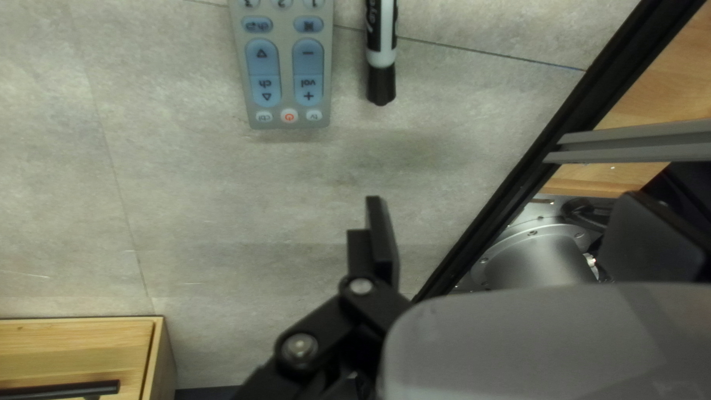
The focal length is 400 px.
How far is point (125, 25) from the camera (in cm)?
19.8
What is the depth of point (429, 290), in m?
0.454
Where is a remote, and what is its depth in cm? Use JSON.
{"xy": [282, 28], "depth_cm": 18.6}
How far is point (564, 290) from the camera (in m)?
0.082
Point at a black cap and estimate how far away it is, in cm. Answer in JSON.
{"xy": [381, 75], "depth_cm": 22.1}
